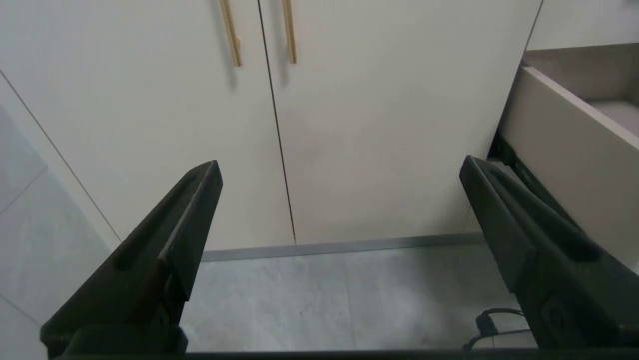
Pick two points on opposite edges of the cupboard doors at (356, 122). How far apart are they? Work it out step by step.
True size ≈ 38.8 cm
Edges: (279, 122), (497, 122)
Size in pixels = 497 − 279 = 218 px
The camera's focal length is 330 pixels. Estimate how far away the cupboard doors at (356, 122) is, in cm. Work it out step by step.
Depth = focal length × true size ÷ size in pixels = 330 × 38.8 ÷ 218 = 58.7 cm
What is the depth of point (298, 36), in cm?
46.0
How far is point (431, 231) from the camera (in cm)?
77.1
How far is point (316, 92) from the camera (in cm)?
51.8
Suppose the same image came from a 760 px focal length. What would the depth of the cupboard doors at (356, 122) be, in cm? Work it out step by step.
Depth = focal length × true size ÷ size in pixels = 760 × 38.8 ÷ 218 = 135.3 cm
